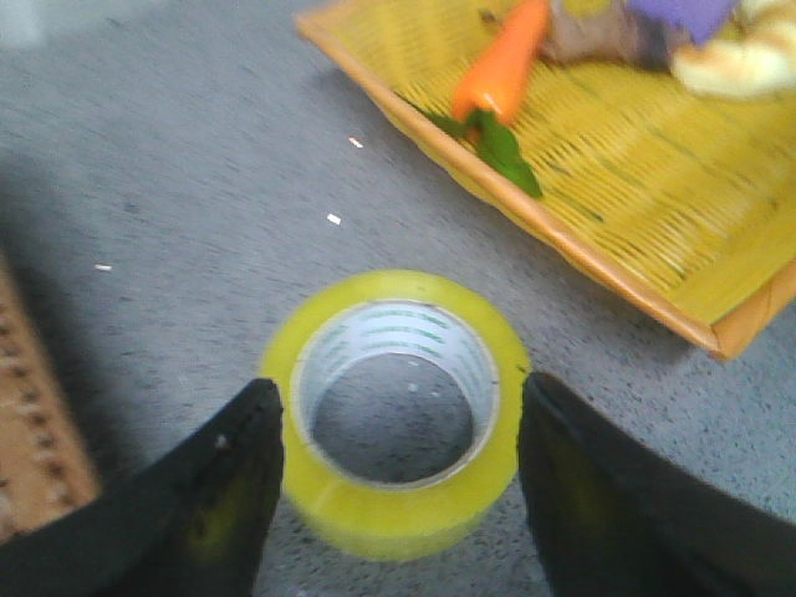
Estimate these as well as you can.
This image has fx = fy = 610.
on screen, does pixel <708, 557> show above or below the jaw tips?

below

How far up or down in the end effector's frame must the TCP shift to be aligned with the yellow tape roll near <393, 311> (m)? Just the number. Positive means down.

0.037

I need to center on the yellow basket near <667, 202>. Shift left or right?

right

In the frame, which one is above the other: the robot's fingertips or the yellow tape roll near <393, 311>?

the yellow tape roll near <393, 311>

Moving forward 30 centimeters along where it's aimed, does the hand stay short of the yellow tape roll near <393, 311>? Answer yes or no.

no

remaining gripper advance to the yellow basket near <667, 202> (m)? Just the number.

0.246

